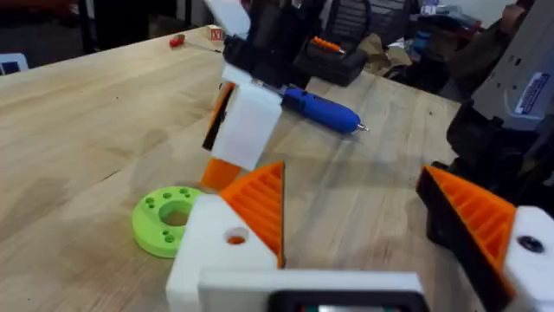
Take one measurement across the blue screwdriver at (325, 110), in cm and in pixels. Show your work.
Actual size ≈ 4.4 cm
Edge pixels: (320, 123), (330, 101)
Apparent size = sqrt((330 - 320)^2 + (123 - 101)^2) = 24 px
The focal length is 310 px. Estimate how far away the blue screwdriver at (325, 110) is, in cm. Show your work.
Depth = focal length * actual size / apparent size = 310 * 4.4 / 24 = 56.8 cm
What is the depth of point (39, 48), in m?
2.569
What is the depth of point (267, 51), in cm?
23.2
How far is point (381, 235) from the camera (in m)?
0.395
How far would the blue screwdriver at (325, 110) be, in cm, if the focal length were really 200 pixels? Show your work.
Depth = focal length * actual size / apparent size = 200 * 4.4 / 24 = 36.7 cm
